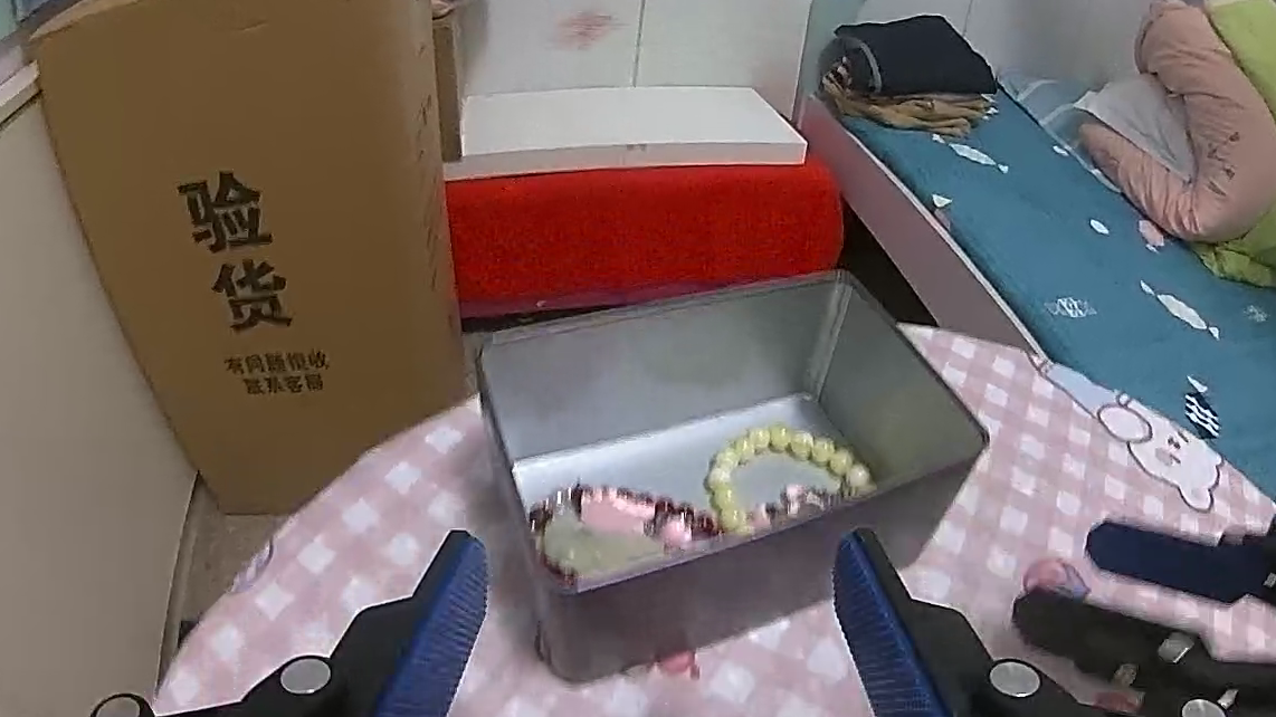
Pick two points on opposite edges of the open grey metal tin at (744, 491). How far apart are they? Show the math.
True span: about 11.5 cm
Endpoints: (687, 297), (782, 617)
Span in pixels = sqrt((782 - 687)^2 + (617 - 297)^2) = 334 px
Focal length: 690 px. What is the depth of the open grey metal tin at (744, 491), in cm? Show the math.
Distance = focal length * true span / span in pixels = 690 * 11.5 / 334 = 23.8 cm
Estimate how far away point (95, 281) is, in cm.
66.7
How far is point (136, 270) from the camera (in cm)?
68.0
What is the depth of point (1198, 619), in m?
0.225
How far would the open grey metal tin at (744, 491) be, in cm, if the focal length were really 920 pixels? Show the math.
Distance = focal length * true span / span in pixels = 920 * 11.5 / 334 = 31.7 cm
